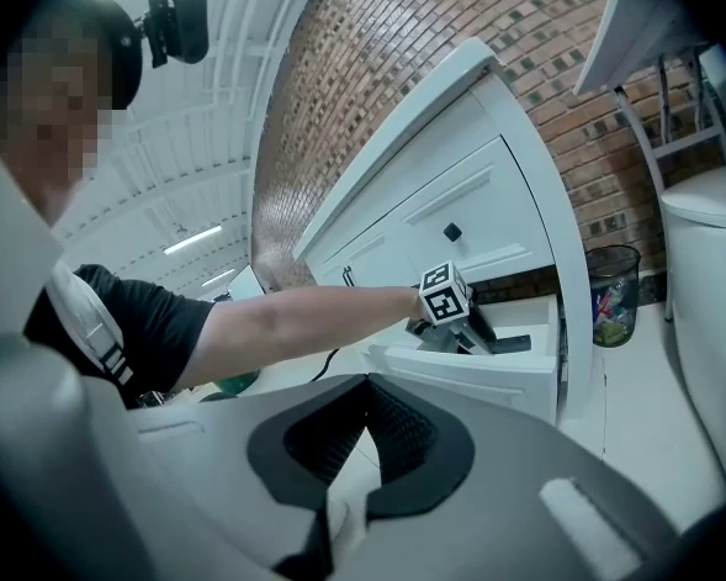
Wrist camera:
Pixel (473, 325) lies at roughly 0.36 meters from the camera.
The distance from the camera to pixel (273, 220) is 2.43 meters.
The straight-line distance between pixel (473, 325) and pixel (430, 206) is 0.26 meters.
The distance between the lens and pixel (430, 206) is 0.33 meters.
